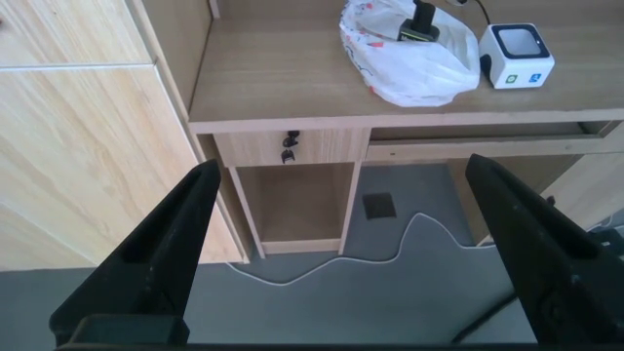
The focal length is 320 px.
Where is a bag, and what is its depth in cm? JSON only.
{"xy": [409, 54], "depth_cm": 52.2}
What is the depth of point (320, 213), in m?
1.077
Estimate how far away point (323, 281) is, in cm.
108.2
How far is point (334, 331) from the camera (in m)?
1.002
